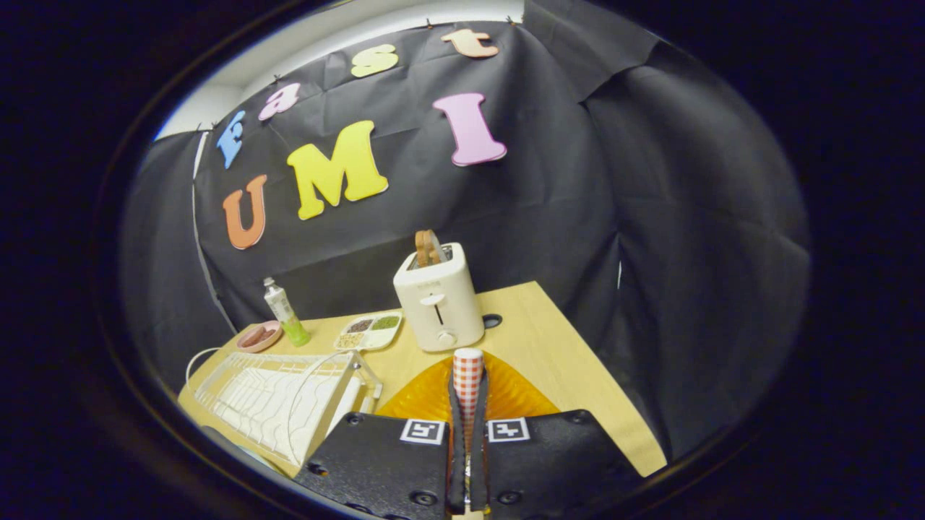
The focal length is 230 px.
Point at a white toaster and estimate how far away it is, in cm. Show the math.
Pixel: (435, 291)
Edges: (404, 309), (473, 289)
Size in the image = √((473 − 404)² + (309 − 289)²) = 72 px
Real size ≈ 11.6 cm
Distance = focal length × real size ÷ size in the image = 230 × 11.6 ÷ 72 = 37.1 cm
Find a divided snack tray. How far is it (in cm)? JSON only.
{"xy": [361, 336], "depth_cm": 46.5}
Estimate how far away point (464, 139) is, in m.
0.59
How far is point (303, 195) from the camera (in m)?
0.60
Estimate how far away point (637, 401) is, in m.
0.52
